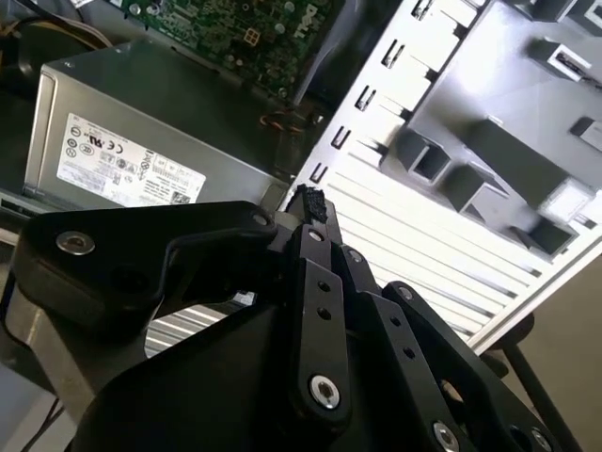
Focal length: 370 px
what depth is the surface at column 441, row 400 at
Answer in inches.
2.8in
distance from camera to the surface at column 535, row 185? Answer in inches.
9.9in
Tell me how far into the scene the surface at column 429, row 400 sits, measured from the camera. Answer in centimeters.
7.0cm
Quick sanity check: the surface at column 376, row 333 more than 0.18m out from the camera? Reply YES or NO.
NO
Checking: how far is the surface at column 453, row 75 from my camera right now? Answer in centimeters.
32.7cm
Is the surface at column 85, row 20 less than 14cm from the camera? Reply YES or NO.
NO
